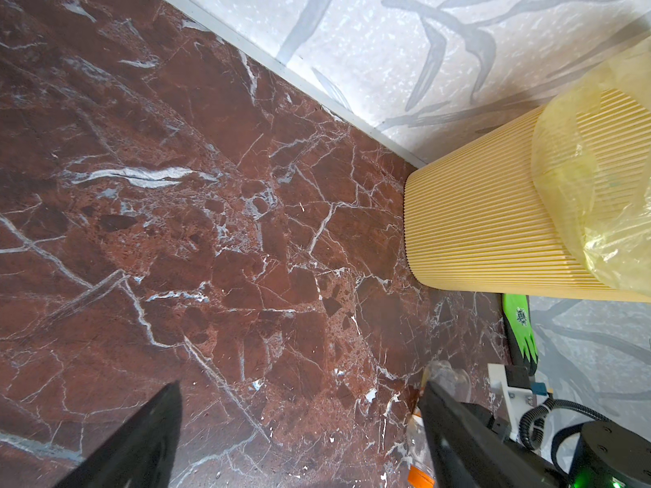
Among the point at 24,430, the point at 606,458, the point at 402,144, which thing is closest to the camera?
the point at 24,430

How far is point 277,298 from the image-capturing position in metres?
0.318

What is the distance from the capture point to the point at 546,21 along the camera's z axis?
334 mm

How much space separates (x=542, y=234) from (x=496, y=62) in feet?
0.734

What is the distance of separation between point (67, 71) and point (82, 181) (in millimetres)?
95

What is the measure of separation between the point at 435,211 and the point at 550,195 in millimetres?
144

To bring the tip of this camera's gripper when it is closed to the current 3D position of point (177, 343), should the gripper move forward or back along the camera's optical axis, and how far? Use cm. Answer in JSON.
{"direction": "forward", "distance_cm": 15.3}

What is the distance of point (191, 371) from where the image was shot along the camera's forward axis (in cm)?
25.1

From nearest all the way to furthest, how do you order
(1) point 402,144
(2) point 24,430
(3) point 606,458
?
(2) point 24,430 → (3) point 606,458 → (1) point 402,144

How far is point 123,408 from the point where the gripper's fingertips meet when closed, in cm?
21.6

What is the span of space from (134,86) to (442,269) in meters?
0.443

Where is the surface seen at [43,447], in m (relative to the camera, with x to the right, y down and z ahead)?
(-0.207, 0.140, 0.184)

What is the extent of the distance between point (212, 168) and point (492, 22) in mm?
360

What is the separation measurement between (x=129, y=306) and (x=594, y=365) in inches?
36.95

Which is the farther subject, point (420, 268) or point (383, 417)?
point (420, 268)

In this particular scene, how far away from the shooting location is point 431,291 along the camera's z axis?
505 mm

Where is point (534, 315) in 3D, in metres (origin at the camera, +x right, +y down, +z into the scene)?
(0.561, 0.183, 0.800)

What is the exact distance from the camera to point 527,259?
337 millimetres

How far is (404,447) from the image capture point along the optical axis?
0.408 m

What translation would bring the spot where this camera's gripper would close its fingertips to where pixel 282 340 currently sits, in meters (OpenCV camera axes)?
(-0.041, 0.054, 0.220)

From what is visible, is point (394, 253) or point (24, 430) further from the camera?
point (394, 253)

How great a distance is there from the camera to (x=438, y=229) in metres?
0.428

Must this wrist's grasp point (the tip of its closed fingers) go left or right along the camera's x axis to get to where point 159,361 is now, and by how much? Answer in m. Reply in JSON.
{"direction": "left", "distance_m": 0.142}

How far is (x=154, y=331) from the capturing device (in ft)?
0.775

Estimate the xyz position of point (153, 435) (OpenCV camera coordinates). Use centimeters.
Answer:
(-4.9, 5.1, 7.3)

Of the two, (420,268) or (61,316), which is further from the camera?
(420,268)

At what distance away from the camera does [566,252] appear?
0.306m
